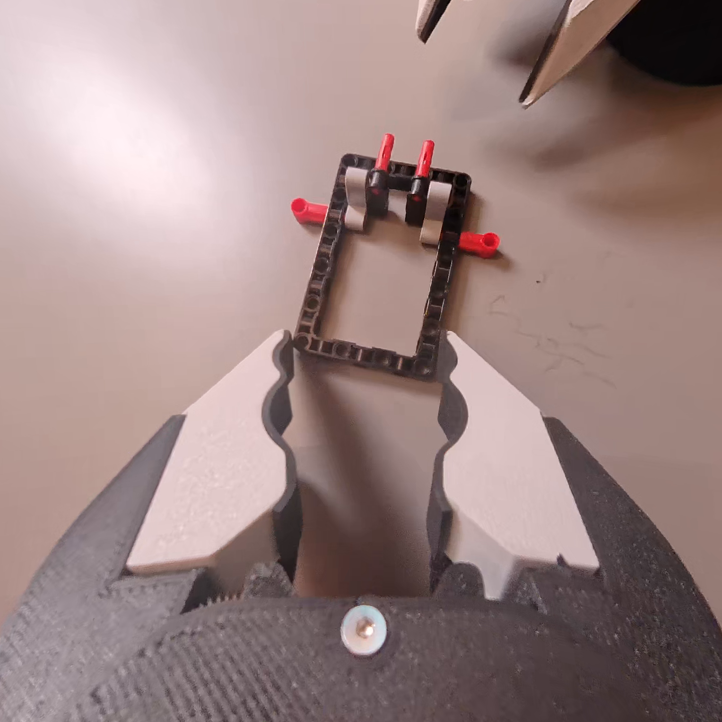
- Can you tell how far the point at (155,116) is from the camera?
- 185 mm
- what depth is the point at (45,295) at
- 171 mm
- closer one? the point at (642,566) / the point at (343,488)
- the point at (642,566)
- Give the depth of the point at (642,119) relative to the camera.
- 169 mm
- Along the viewing direction, how far away is the point at (36,313)?
- 169 mm
- From where this photo was taken, how far away is the point at (217,90)?
- 186 mm
